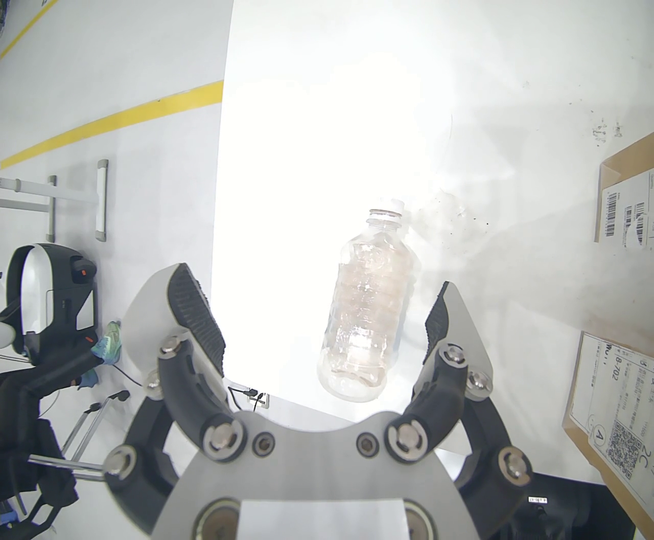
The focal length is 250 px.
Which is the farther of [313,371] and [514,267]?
[313,371]

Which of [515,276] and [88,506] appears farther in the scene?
[88,506]

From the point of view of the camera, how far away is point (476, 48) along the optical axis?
0.696 ft

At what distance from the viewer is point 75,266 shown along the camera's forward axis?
4.348 feet

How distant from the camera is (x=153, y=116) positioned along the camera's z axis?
122.0 cm

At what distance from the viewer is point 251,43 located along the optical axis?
11.78 inches

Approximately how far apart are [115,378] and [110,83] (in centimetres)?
179.2

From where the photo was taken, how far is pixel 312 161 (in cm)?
27.8

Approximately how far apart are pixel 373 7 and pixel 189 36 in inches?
56.69

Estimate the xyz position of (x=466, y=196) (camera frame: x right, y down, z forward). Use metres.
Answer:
(0.139, -0.071, 0.225)

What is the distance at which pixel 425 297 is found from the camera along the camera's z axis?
24.2 centimetres

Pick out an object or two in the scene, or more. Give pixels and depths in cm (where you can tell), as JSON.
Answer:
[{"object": "clear empty plastic bottle", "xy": [368, 301]}, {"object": "white table", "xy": [332, 127], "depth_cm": 26.8}]

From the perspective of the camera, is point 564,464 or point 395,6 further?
point 395,6

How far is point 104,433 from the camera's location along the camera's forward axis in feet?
4.813

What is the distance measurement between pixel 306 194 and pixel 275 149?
0.072 metres

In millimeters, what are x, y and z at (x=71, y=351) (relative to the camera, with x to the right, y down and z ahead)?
(-1326, 422, 1222)

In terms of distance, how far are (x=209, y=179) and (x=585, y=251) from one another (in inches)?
48.43

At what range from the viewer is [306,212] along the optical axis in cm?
28.4
